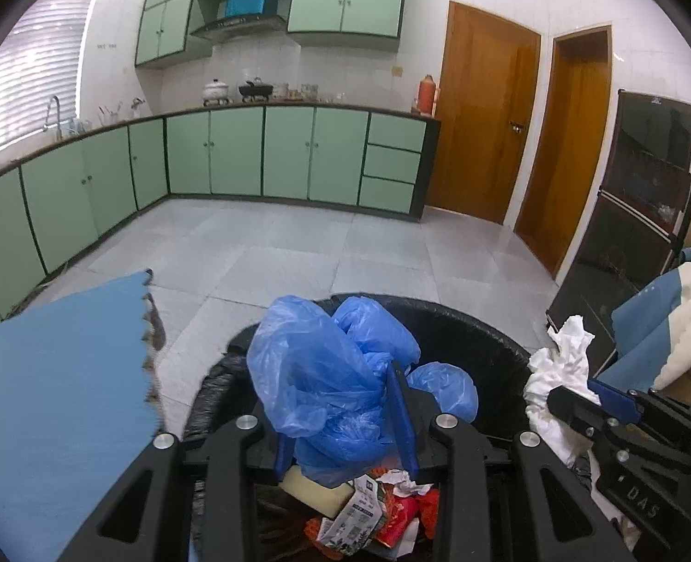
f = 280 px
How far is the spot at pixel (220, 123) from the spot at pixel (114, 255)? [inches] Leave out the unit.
45.7
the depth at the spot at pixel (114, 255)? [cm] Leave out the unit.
125.2
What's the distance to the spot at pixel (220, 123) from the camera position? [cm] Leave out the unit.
168.2
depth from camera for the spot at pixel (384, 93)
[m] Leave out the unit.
1.876
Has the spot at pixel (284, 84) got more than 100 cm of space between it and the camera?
yes
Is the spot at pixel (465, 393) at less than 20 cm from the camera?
yes
